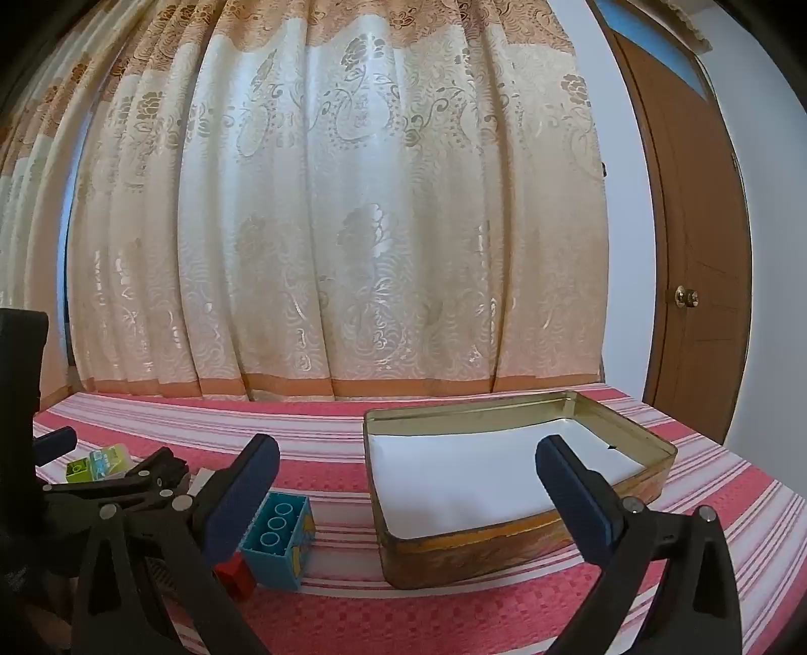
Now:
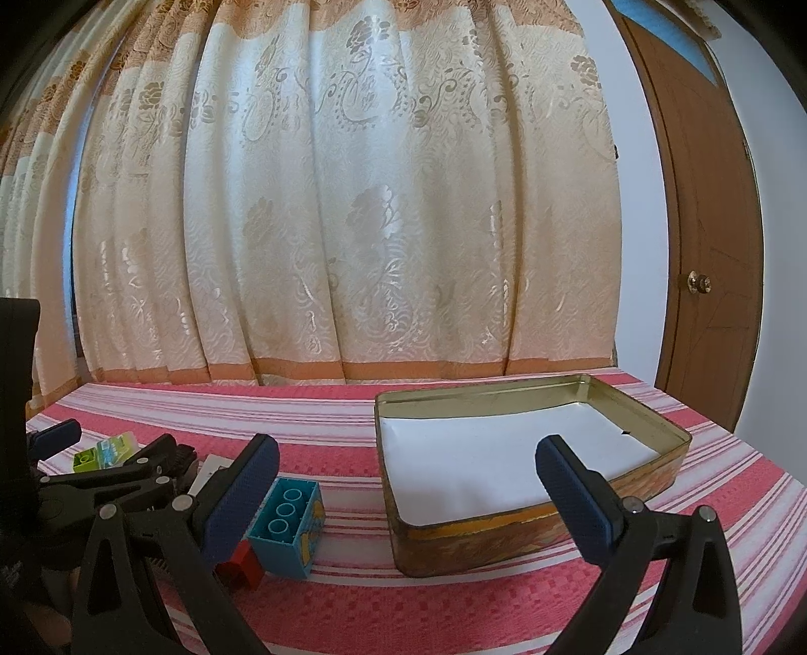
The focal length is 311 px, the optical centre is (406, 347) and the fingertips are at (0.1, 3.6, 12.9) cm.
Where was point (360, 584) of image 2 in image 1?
[350, 596]
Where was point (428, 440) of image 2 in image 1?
[416, 457]
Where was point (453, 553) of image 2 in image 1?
[440, 565]
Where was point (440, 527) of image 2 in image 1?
[427, 540]
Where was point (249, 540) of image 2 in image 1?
[242, 552]
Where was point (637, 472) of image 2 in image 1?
[623, 485]
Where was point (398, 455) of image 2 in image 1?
[386, 471]
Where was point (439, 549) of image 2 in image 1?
[426, 562]
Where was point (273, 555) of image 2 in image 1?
[265, 567]
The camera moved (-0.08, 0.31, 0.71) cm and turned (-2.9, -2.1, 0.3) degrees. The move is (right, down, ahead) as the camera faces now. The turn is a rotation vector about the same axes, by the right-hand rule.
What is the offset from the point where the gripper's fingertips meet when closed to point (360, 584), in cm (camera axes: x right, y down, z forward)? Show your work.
Match in image 1: (350, 596)
Lens distortion: too large to triangulate
Estimated depth ≈ 15.5 cm
Right of the camera ≈ -3.0 cm
Down from the camera ≈ 15.3 cm
From the fingertips = (right, down, depth) - fingertips = (-3.0, 15.3, 15.5) - (0.1, 3.6, 12.9) = (-3.1, 11.7, 2.6) cm
Between the fingers? no
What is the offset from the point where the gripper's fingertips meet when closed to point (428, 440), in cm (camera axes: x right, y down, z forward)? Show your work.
Match in image 1: (416, 457)
Lens distortion: small
With the camera's turn undone = (416, 457) rotated by (2.9, 2.1, -0.3) degrees = (428, 440)
Shift in x = 428 - 428 = 0 px, too small to triangulate
Estimated depth ≈ 31.8 cm
Right of the camera ≈ 2.4 cm
Down from the camera ≈ 9.9 cm
From the fingertips = (right, down, depth) - fingertips = (2.4, 9.9, 31.8) - (0.1, 3.6, 12.9) = (2.3, 6.3, 18.9) cm
Between the fingers? no
